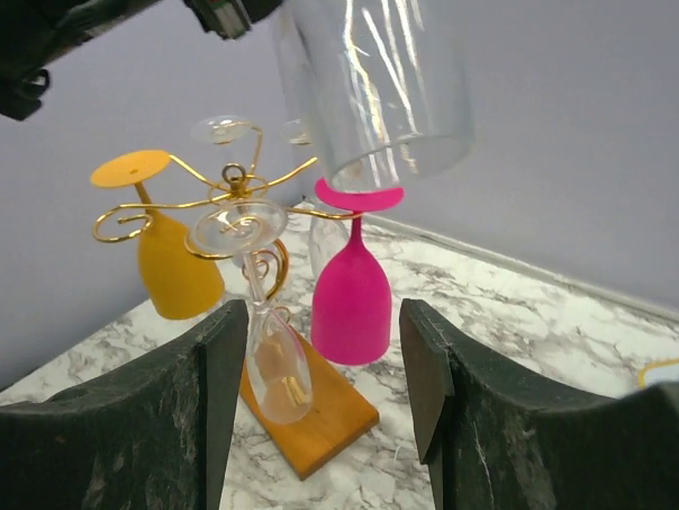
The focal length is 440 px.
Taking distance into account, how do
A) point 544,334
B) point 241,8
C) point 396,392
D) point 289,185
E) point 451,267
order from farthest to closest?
point 289,185 > point 451,267 > point 544,334 > point 396,392 > point 241,8

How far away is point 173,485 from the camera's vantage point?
0.270 feet

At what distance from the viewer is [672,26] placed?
1.652ft

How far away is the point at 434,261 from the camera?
0.819 meters

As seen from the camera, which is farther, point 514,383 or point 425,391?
point 425,391

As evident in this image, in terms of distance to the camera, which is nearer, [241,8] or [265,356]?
[241,8]

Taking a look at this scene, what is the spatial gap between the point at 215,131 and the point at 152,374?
43.3cm

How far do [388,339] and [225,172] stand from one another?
22.3 centimetres

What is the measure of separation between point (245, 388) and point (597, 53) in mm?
641

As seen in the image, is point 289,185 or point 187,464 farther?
point 289,185

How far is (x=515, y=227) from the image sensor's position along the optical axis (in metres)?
0.775

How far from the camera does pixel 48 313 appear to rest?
28.50 inches

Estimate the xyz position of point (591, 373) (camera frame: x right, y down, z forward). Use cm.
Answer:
(33.9, 15.8, 58.6)

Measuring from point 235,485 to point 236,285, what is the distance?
380 millimetres

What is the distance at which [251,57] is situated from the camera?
2.893 feet

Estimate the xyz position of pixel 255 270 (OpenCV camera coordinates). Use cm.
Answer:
(-6.3, 1.2, 33.5)

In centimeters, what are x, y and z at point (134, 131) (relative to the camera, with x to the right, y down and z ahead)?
(-34.6, -20.9, 74.4)

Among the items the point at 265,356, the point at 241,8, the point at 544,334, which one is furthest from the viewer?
the point at 544,334

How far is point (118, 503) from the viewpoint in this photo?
66 mm

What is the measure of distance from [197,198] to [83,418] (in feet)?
2.855

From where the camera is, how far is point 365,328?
0.409m

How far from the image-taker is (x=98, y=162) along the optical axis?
71.5 centimetres

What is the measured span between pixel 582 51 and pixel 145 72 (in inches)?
26.05
